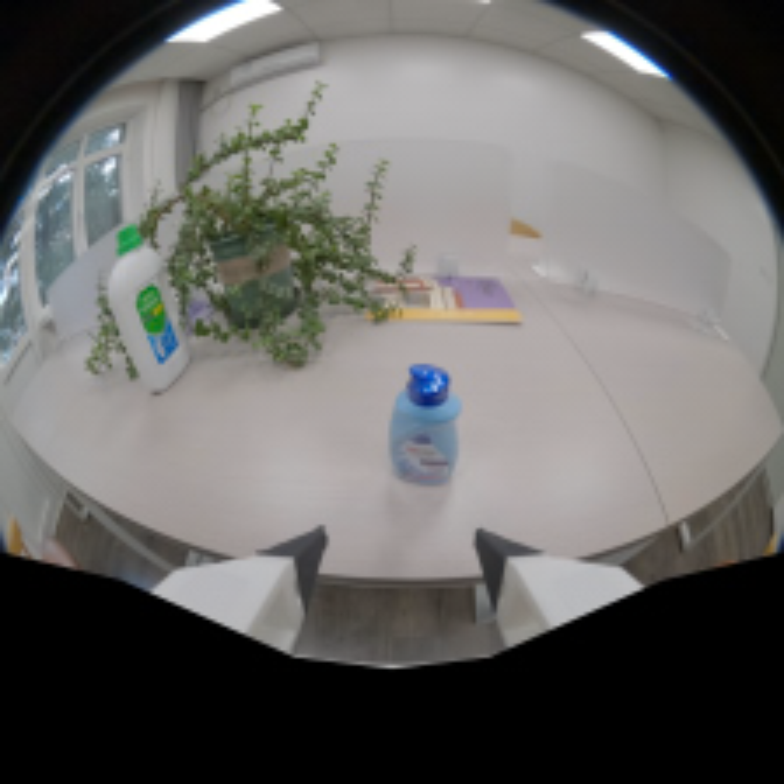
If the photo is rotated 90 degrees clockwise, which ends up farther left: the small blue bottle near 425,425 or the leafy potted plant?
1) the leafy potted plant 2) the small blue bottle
2) the small blue bottle
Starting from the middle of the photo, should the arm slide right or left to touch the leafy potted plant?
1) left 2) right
1) left
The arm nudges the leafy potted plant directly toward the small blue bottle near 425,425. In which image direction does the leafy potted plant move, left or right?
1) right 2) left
1) right
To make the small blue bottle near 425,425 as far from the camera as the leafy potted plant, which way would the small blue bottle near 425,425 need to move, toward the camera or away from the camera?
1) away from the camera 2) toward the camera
1) away from the camera
